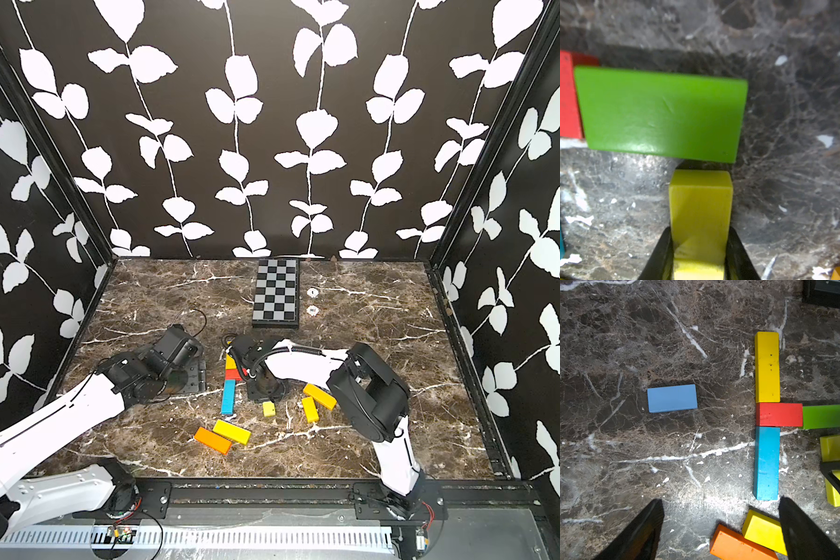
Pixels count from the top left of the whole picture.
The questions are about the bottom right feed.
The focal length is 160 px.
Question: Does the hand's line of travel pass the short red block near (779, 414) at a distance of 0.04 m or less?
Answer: No

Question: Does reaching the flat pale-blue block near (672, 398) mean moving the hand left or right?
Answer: Left

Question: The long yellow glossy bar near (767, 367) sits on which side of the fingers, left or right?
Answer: Right

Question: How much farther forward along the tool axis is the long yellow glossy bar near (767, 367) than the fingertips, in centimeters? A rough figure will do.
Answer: Roughly 15 cm

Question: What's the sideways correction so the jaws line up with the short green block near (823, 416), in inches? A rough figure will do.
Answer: Right by 6 in

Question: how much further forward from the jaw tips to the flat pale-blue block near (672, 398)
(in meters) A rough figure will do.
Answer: Roughly 0.12 m

